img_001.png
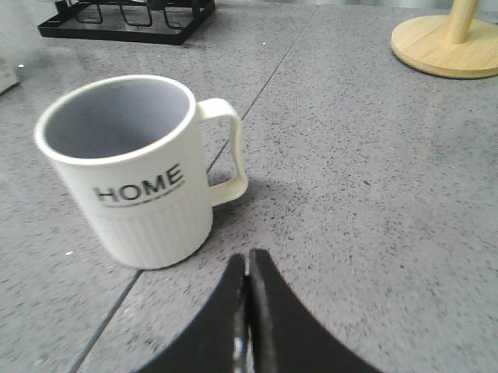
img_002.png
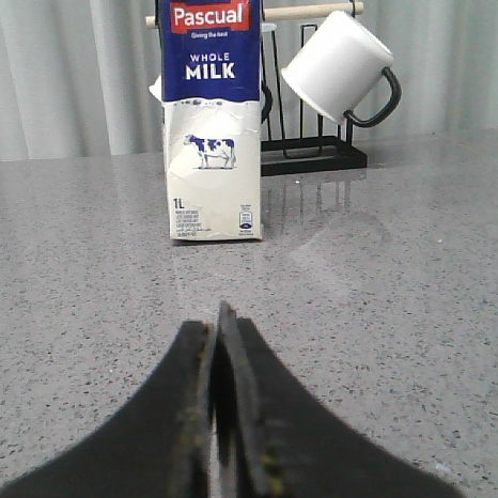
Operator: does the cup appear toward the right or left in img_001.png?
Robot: left
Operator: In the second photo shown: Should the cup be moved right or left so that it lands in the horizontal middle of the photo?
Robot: left
